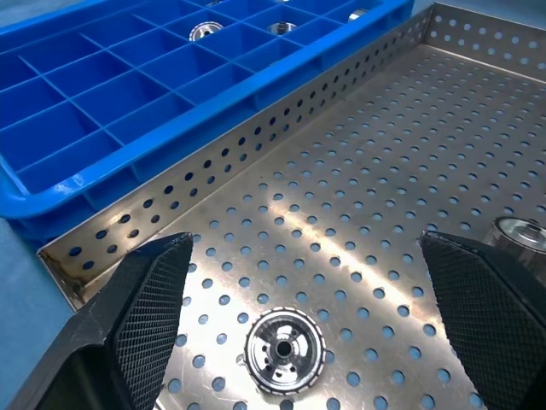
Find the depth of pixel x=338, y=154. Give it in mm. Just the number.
278
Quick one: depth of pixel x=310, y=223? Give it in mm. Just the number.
236
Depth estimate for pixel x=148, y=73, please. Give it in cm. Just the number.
28.9
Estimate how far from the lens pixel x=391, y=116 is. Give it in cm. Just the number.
30.5
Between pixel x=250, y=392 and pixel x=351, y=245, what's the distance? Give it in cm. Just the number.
10.8
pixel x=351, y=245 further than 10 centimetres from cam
Yes.
